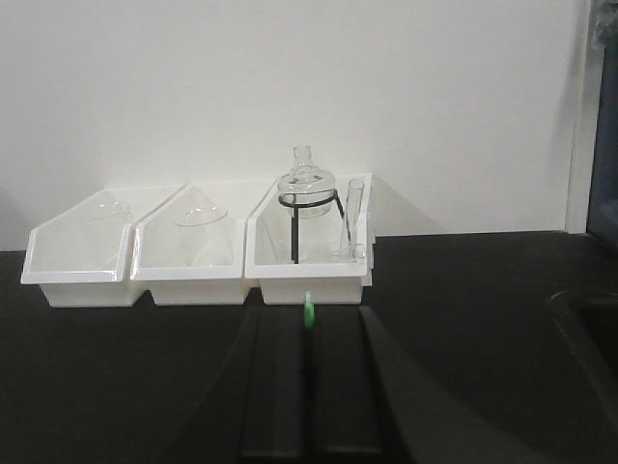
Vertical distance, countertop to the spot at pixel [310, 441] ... 27.6 cm
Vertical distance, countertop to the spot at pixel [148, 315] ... 0.0 cm
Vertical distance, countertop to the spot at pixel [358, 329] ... 27.2 cm
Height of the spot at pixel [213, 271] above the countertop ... 6.1 cm
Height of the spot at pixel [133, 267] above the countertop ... 6.8 cm
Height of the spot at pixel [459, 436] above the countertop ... 27.9 cm
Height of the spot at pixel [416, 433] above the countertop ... 28.0 cm
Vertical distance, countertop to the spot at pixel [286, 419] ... 27.7 cm
